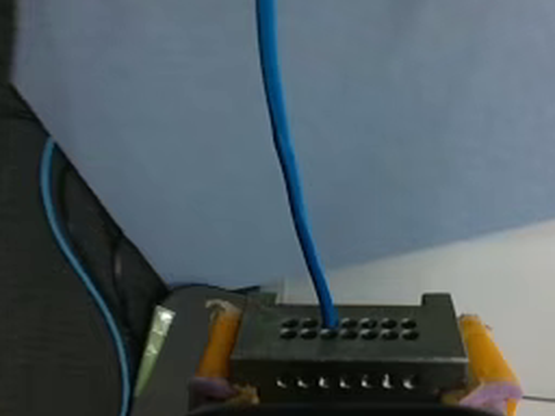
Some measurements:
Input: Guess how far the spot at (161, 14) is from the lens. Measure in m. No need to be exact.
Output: I'd say 0.70 m.
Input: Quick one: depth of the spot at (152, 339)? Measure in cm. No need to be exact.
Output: 91 cm or so.
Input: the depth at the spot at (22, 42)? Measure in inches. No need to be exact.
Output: Maybe 29 in.
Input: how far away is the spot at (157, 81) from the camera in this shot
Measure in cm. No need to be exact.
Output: 75 cm.
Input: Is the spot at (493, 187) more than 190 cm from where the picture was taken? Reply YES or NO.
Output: NO
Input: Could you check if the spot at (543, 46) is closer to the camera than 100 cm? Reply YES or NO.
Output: YES
